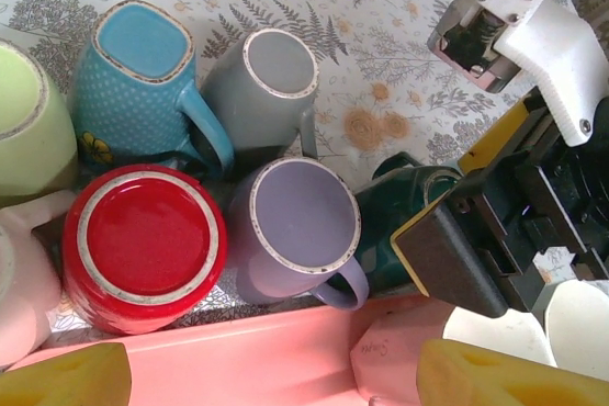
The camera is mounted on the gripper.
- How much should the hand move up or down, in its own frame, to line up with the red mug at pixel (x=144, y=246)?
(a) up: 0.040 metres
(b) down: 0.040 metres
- (b)
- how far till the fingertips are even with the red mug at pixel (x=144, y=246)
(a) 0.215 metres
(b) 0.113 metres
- (b)
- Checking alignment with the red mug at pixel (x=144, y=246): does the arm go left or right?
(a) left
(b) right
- (a)
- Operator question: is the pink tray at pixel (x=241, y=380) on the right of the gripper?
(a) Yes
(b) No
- (b)
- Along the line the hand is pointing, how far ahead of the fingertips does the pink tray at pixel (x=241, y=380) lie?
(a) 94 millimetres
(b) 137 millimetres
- (b)
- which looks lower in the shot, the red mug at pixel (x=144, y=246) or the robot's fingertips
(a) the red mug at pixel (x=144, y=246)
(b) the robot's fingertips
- (b)
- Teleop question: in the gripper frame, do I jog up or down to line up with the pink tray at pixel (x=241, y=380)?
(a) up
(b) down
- (b)
